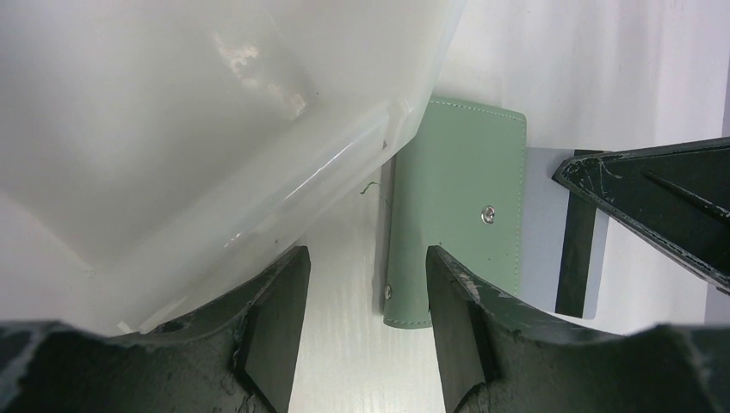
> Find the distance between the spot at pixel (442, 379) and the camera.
11.6 cm from the camera.
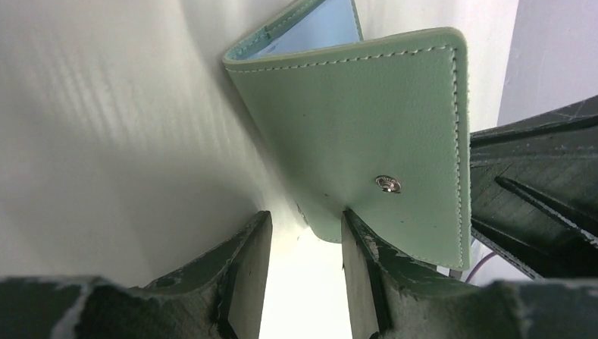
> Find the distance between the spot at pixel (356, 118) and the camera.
10.2 cm from the camera.
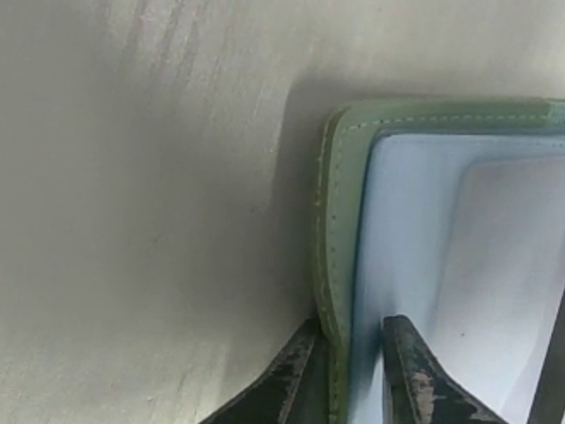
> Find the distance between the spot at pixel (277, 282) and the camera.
13.9 cm from the camera.
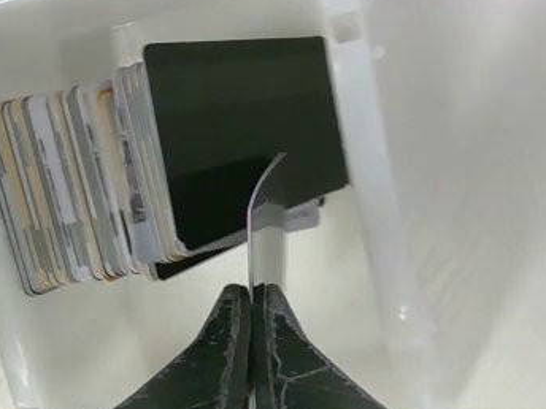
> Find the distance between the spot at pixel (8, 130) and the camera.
18.7 cm from the camera.
